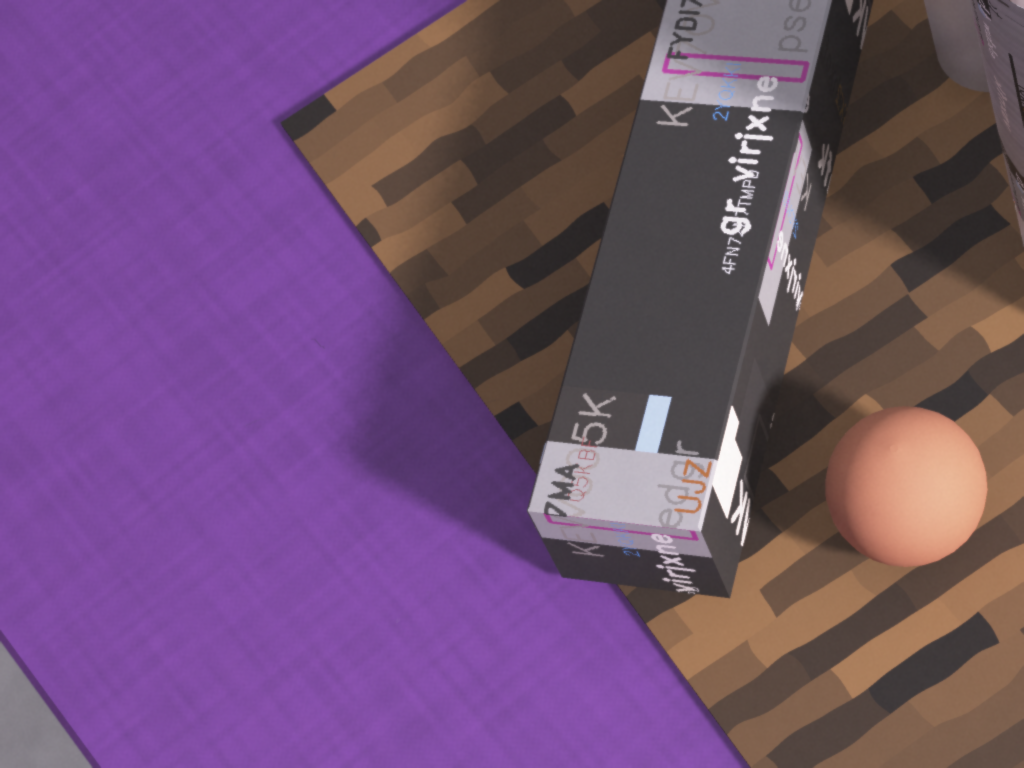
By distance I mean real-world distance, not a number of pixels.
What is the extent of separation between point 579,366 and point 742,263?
4.9 centimetres

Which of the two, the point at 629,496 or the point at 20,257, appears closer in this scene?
the point at 629,496

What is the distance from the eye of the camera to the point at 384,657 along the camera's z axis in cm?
85.2

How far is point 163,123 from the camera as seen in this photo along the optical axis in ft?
3.14

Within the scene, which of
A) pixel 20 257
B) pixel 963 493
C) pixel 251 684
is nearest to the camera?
pixel 963 493

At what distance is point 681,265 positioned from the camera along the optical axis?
33.01 inches

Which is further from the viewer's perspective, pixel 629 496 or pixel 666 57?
pixel 666 57

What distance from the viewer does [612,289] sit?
0.84 meters

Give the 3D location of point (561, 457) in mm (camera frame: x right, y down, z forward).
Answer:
(12, 18, 819)

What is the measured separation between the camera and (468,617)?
851 millimetres

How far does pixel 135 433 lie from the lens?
906mm

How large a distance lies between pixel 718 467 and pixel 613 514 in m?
0.03

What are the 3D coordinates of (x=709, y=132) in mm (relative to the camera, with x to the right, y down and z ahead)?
(52, -66, 857)

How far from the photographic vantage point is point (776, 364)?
852 mm

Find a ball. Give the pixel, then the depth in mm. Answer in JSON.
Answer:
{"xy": [906, 486], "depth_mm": 793}

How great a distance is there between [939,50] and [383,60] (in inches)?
6.45

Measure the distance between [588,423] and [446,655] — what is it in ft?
0.24

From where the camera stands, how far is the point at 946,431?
0.80m
